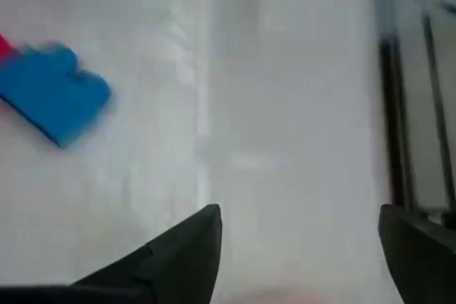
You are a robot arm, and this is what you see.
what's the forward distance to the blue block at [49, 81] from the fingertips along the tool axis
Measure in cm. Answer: 14.2 cm
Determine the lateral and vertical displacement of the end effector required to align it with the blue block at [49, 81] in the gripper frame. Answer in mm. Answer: 170 mm to the left / 35 mm up
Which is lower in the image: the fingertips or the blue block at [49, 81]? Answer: the fingertips
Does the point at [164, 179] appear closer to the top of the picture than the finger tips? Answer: yes
